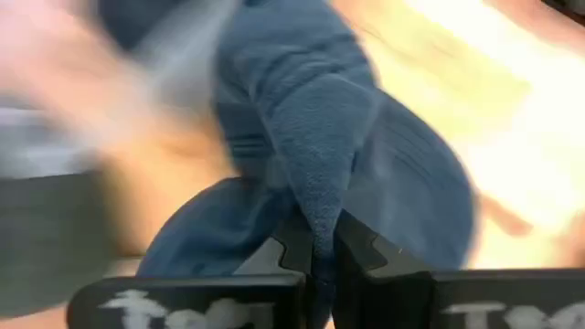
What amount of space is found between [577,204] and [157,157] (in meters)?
0.372

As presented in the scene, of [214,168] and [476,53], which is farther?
[214,168]

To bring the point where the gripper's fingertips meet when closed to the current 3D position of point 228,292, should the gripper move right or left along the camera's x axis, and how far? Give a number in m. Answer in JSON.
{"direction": "left", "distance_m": 0.018}

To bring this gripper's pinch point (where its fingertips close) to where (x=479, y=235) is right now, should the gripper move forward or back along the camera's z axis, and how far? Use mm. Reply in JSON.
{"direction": "forward", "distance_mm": 135}

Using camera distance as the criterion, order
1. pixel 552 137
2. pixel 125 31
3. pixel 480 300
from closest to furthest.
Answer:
pixel 480 300 → pixel 552 137 → pixel 125 31

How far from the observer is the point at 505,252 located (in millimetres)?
240

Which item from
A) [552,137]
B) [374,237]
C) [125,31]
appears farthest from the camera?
[125,31]

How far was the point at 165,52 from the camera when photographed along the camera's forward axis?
29.7 centimetres

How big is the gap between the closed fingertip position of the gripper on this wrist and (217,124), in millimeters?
196

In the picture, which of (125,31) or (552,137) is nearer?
(552,137)

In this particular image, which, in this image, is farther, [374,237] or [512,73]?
[512,73]

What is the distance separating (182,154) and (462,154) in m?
0.259

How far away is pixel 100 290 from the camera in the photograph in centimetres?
3.3

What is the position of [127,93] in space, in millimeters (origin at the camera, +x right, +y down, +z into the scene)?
(-174, -77, 313)

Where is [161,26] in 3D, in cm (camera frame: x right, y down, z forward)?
(-13.1, -13.9, 29.6)

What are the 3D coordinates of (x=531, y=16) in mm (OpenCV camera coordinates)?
(185, -115, 226)

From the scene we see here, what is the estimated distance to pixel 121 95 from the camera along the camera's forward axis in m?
0.315

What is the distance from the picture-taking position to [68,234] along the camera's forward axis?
0.986ft

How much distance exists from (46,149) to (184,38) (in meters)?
0.196

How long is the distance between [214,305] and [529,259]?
292mm

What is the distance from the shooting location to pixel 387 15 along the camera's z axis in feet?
0.821

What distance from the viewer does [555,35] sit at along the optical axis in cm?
22.3

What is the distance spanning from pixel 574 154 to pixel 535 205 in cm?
4.7

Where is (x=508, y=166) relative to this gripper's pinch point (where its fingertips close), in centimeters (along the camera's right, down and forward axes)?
(16.5, -1.7, 12.7)

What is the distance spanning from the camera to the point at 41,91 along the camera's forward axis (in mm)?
339

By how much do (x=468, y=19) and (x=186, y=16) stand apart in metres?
0.252

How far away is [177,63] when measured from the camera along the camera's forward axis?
0.968 ft
